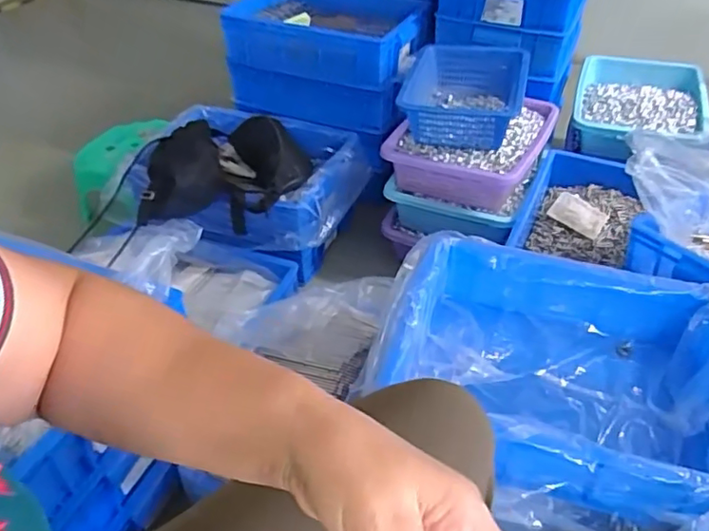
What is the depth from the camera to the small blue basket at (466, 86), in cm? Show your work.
Opposite edges: (397, 98), (524, 98)
Real size across the view ≈ 26.8 cm
Apparent size = 524 − 397 = 127 px
Focal length ≈ 580 px
Depth = focal length × real size ÷ apparent size = 580 × 26.8 ÷ 127 = 122.4 cm
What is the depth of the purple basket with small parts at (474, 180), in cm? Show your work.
Opposite edges: (380, 150), (558, 119)
Real size across the view ≈ 39.1 cm
Apparent size = √((558 − 380)² + (150 − 119)²) = 181 px
Depth = focal length × real size ÷ apparent size = 580 × 39.1 ÷ 181 = 125.3 cm
